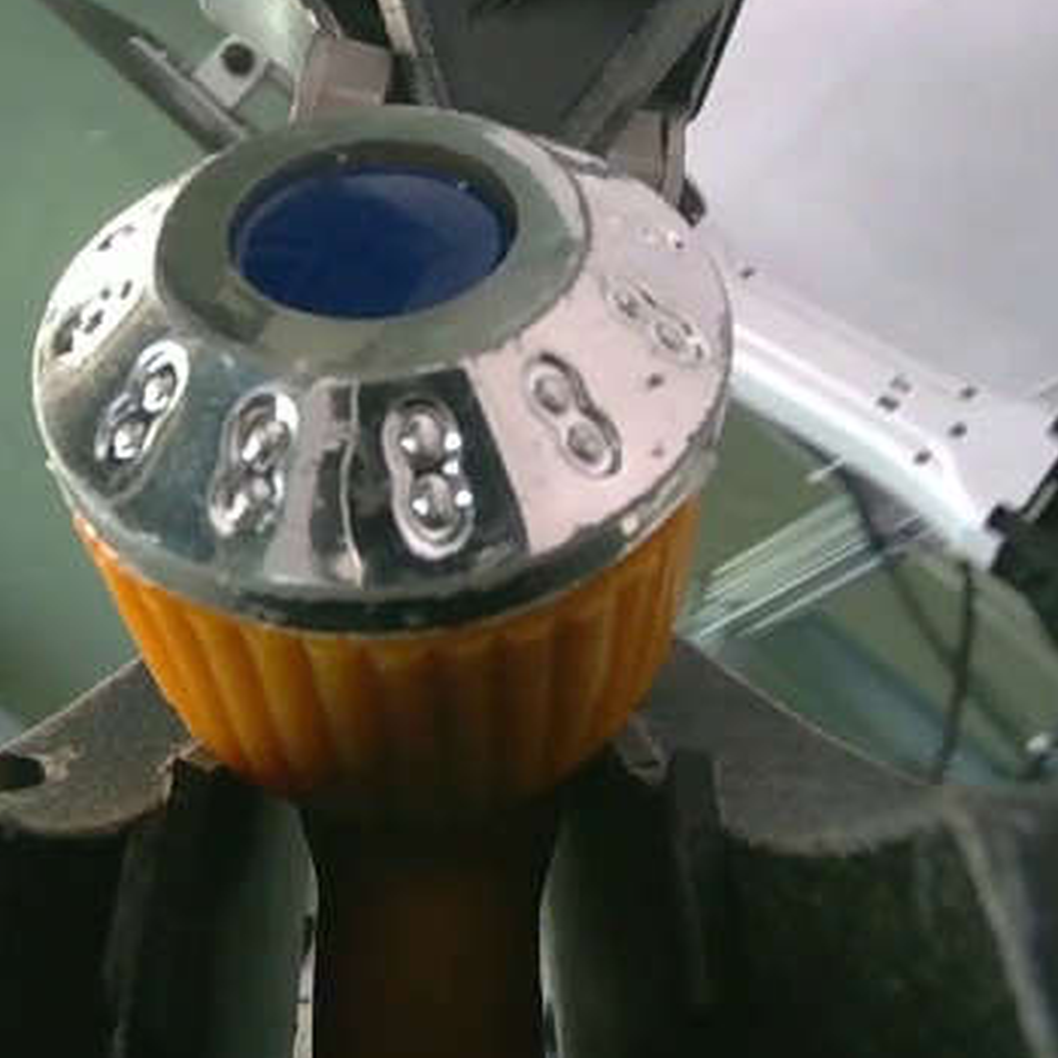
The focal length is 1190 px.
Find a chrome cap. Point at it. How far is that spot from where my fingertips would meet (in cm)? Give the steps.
Where the fingertips would meet: pixel (428, 531), depth: about 14.9 cm
Chrome cap: pixel (450, 459), depth: about 5.6 cm
Ahead = object depth - fingertip depth = 5.6 - 14.9 = -9.3 cm
Right of the fingertips: about 0.2 cm
Down from the fingertips: about -1.4 cm
Distance = sqrt(ahead^2 + right^2 + down^2) = sqrt((-9.3)^2 + 0.2^2 + (-1.4)^2) = 9.4 cm
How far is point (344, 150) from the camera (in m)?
0.069
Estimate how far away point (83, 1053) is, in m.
0.050
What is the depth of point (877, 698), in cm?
102.8
